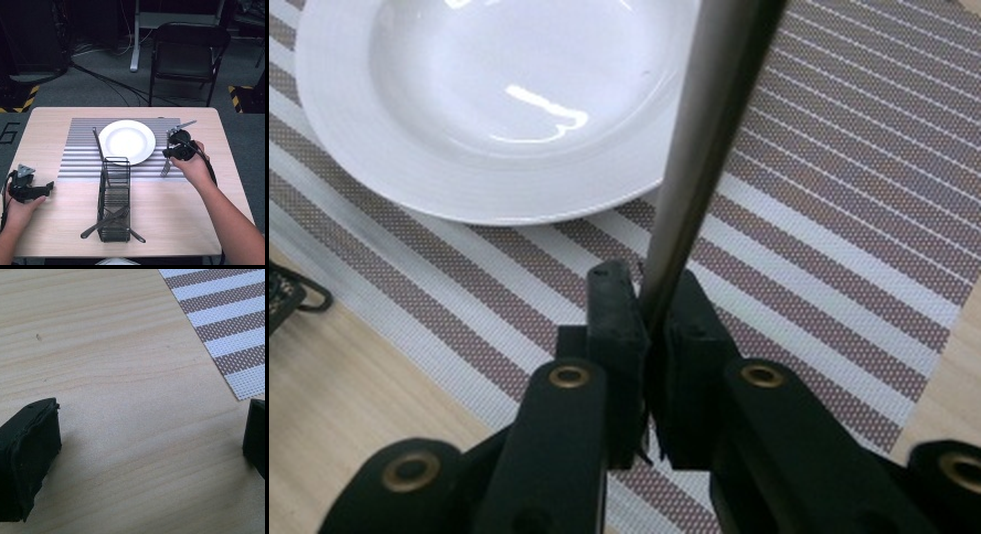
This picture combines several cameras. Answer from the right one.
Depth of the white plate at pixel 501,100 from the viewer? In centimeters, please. 23.0 cm
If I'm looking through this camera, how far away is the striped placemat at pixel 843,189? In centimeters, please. 22.3 cm
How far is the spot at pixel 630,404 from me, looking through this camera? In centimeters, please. 7.6 cm
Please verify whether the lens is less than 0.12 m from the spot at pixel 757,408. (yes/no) yes
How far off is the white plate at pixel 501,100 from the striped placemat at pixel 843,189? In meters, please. 0.164 m
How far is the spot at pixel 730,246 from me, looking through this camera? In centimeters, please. 21.4 cm
